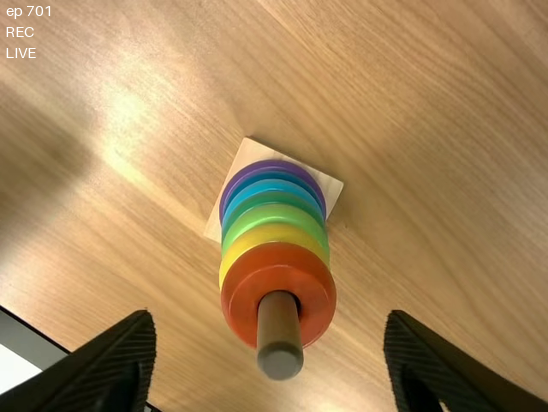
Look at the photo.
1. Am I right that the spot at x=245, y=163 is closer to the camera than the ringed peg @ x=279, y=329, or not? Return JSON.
{"value": false}
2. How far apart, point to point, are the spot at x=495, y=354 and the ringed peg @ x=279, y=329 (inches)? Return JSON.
{"value_in": 12.7}
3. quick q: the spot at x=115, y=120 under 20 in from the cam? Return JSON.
{"value": true}
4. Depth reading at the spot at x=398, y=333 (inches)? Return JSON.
{"value_in": 3.3}
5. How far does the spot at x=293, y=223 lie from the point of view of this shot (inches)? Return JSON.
{"value_in": 6.1}
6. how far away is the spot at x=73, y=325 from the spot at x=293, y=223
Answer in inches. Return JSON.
{"value_in": 10.5}
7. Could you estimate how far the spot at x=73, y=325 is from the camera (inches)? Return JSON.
{"value_in": 12.1}
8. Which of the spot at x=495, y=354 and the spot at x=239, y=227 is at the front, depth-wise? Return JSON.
{"value": "spot at x=239, y=227"}
